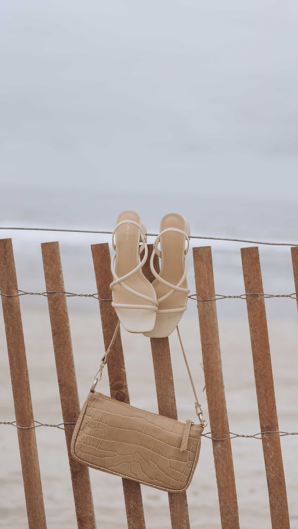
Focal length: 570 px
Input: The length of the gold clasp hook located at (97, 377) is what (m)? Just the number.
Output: 0.061
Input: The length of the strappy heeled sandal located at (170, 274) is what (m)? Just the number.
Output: 0.230
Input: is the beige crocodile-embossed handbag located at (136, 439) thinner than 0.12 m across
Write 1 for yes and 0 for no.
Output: 0
